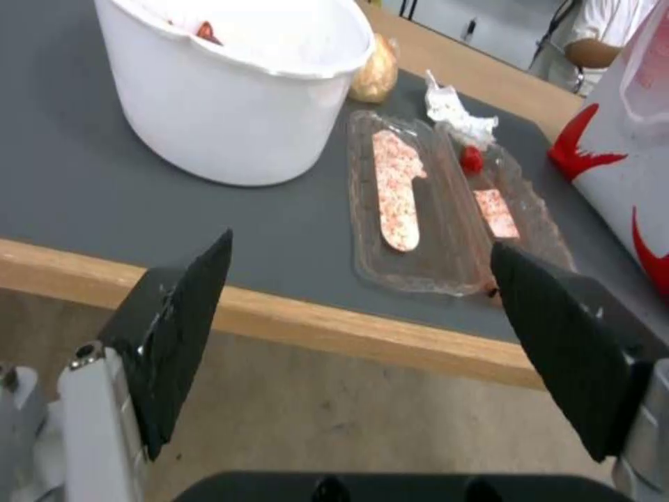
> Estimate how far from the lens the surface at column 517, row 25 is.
The surface at column 517, row 25 sits about 283.8 centimeters away.
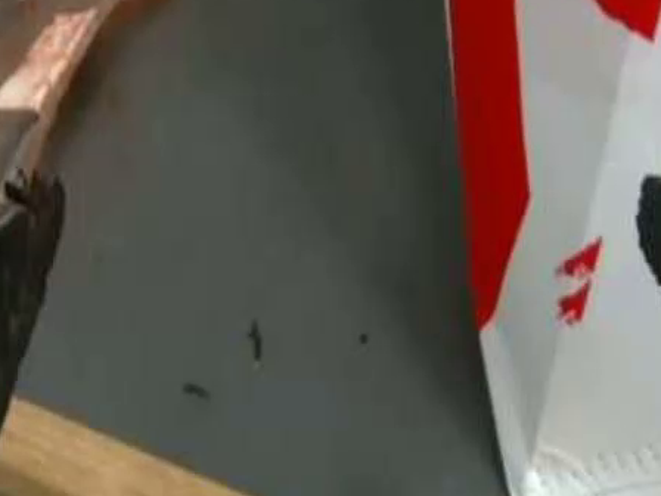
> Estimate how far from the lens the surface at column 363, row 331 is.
The surface at column 363, row 331 sits about 27.2 centimeters away.
